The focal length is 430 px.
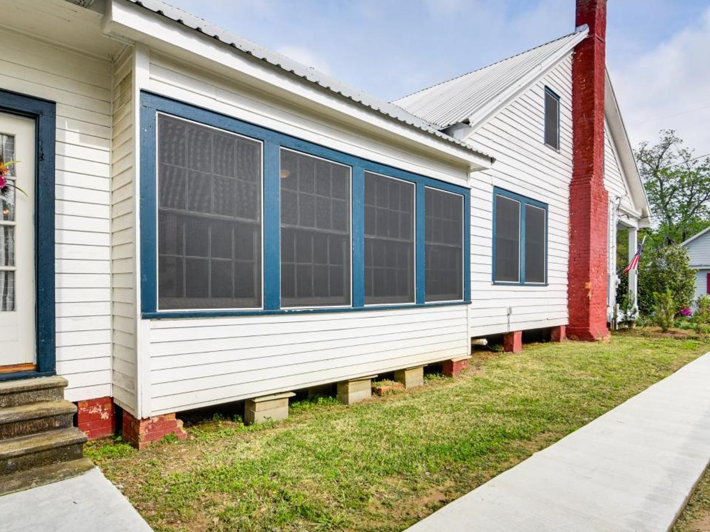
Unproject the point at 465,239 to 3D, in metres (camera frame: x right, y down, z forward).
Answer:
(1.74, -0.40, 6.85)

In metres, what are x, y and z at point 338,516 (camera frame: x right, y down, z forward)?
(-0.10, 1.48, 2.43)

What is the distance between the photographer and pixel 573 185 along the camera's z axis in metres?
10.7

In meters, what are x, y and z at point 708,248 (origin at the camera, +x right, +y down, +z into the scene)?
(24.03, -1.06, 29.44)

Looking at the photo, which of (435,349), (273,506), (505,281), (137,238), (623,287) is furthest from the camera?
(623,287)

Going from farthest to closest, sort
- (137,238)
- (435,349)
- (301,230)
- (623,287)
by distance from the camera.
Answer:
(623,287)
(435,349)
(301,230)
(137,238)

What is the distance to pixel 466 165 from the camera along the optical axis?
6820 mm

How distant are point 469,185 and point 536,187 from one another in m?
3.30

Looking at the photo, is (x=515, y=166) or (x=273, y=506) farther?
(x=515, y=166)

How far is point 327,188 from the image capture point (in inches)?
193

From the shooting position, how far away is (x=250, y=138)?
4.22 metres

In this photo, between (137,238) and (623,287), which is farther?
(623,287)

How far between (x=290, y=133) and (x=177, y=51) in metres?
1.26

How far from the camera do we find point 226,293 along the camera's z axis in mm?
3961

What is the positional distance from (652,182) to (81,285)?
126 ft

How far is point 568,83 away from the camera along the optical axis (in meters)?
10.8

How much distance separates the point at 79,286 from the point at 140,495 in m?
1.87

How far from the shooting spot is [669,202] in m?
32.4

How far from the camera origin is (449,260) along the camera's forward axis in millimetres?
6601

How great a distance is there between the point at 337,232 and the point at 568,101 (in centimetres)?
870

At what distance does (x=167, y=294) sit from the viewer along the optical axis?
357 centimetres

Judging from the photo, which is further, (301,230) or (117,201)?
(301,230)

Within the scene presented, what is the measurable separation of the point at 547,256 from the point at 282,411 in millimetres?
7691
